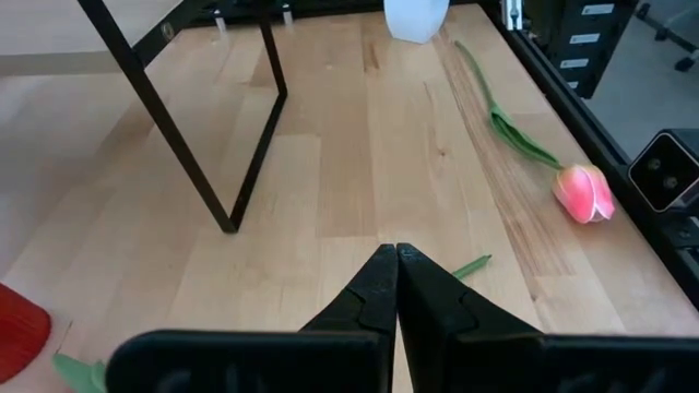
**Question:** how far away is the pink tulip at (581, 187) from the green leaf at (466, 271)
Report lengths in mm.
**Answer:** 102 millimeters

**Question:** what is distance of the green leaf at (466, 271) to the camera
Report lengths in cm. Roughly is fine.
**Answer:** 24 centimeters

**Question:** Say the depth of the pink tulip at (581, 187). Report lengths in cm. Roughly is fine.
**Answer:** 25 centimeters

